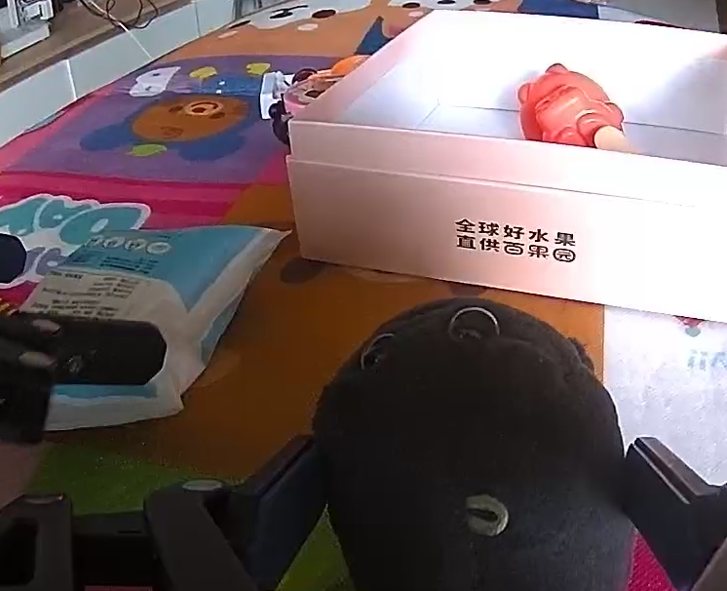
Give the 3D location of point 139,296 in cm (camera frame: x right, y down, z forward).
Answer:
(-7.9, 0.1, 24.8)

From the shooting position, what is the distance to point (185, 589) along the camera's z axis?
0.070 metres

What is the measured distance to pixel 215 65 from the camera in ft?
1.849

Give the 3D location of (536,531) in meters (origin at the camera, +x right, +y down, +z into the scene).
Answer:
(0.026, 0.036, 0.105)

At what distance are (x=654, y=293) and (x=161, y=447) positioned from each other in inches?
7.70

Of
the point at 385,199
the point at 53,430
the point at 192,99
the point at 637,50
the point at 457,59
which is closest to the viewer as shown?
the point at 53,430

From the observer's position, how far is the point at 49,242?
0.374 metres

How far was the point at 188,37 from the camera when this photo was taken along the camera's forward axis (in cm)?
222.9

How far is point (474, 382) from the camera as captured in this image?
0.374ft

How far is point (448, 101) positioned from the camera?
0.457 metres

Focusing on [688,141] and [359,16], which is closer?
[688,141]

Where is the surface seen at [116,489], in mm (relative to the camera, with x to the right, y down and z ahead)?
(-85, 65, 231)

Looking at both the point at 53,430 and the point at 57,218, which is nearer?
the point at 53,430

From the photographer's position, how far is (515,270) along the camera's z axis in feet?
0.954

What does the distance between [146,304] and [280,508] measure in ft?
0.508

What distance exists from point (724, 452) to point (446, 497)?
5.97 inches

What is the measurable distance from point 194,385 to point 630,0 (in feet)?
3.821

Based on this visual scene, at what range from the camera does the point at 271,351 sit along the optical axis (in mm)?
284

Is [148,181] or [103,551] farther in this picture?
[148,181]

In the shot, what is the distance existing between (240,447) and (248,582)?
176mm

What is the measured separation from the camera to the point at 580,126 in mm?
343

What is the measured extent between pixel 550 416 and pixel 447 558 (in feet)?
0.090

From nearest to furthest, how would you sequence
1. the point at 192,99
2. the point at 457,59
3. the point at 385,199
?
1. the point at 385,199
2. the point at 457,59
3. the point at 192,99
